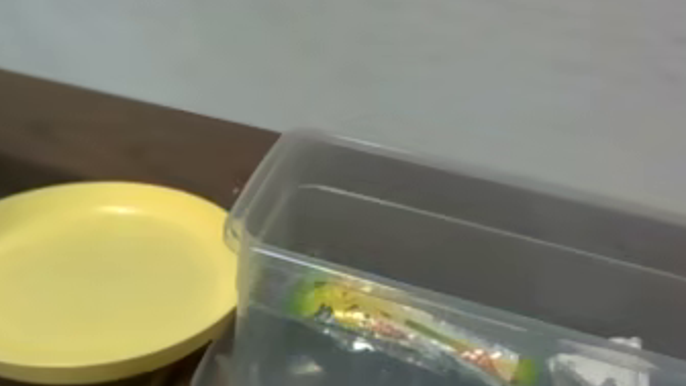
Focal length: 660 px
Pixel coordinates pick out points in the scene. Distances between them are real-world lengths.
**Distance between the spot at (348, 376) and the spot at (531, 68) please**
0.344 meters.

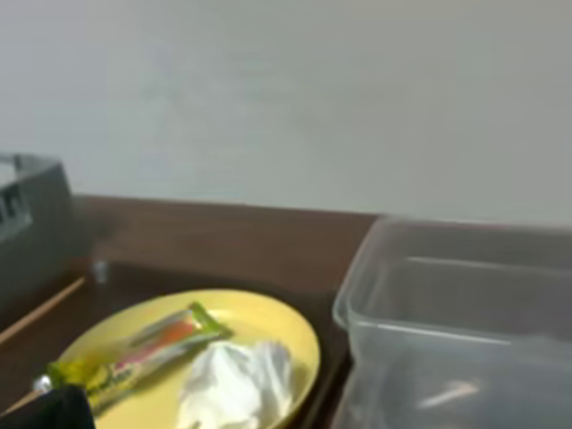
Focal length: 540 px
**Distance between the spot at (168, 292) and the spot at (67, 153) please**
0.354 meters.

